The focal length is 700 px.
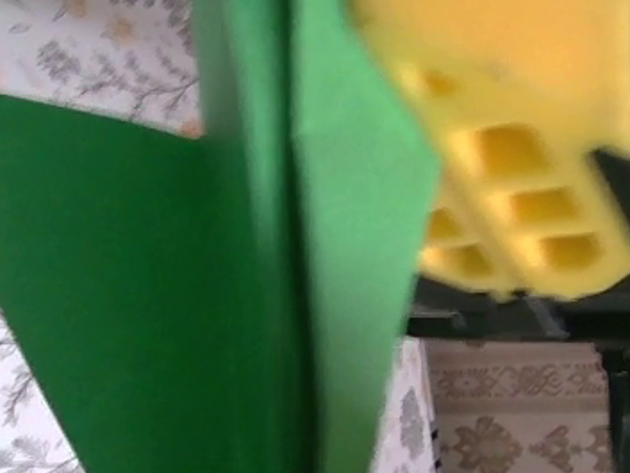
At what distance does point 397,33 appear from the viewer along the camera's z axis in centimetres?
8.1

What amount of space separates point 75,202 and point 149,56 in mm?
306

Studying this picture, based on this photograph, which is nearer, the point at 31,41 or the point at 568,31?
the point at 568,31

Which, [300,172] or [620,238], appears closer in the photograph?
[300,172]

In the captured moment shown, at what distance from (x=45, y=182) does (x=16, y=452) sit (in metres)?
0.22

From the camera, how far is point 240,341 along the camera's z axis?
2.89 inches

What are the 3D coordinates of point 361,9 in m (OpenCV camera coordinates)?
(0.005, -0.026, 0.082)

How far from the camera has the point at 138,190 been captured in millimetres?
74

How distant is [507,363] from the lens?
715 mm

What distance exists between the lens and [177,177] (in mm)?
78

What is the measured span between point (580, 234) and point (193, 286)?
0.203 ft

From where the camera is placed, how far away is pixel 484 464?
729 millimetres

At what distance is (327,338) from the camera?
0.236ft

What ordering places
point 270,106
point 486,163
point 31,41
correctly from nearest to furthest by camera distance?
1. point 270,106
2. point 486,163
3. point 31,41

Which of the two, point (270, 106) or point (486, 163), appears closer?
point (270, 106)

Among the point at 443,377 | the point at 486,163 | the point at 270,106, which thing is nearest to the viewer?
the point at 270,106

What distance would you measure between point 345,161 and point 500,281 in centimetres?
4.9

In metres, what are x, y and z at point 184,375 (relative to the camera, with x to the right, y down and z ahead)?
(-0.013, 0.014, 0.071)

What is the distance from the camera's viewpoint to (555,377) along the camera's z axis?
27.32 inches

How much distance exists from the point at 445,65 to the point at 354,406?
0.04 m

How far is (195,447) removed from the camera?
0.07 m

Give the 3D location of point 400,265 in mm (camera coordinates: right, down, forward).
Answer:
(10, 3, 83)
